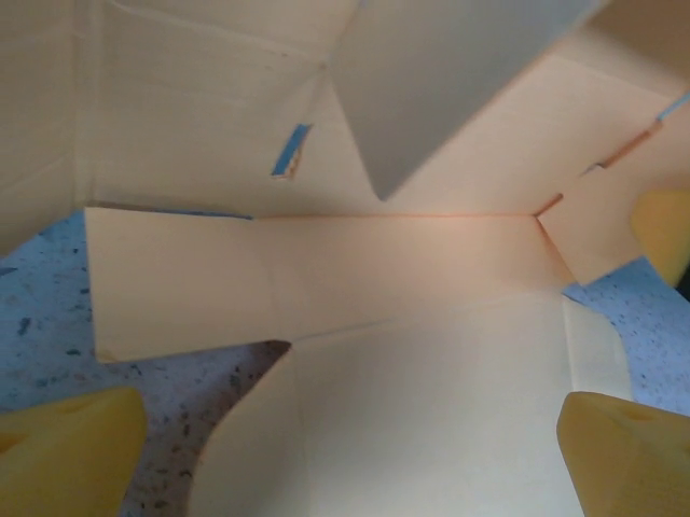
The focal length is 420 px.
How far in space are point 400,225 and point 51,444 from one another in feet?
0.43

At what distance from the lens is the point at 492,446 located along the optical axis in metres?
0.16

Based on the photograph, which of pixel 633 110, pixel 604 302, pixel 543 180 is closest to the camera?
pixel 633 110

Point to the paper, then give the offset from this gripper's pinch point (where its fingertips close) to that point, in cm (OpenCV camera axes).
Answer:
(410, 323), offset (2.4, -0.9, 6.7)

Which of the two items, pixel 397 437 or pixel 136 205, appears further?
pixel 397 437

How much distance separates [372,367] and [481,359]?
0.05m

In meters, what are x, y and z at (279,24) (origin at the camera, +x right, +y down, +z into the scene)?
(-0.013, -0.045, 0.081)

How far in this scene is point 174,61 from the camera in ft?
0.27

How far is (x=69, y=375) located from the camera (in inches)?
4.15

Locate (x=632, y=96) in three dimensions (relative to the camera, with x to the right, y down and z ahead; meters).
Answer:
(0.091, -0.051, 0.132)

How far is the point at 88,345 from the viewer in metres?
0.11

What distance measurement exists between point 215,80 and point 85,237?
5.9 centimetres

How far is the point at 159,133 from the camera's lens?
0.320 feet

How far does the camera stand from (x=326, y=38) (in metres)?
0.09

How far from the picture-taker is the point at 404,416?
150 mm

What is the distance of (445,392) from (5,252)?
0.15m

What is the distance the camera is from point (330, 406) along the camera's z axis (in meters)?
0.14

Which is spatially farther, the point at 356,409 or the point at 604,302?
the point at 604,302
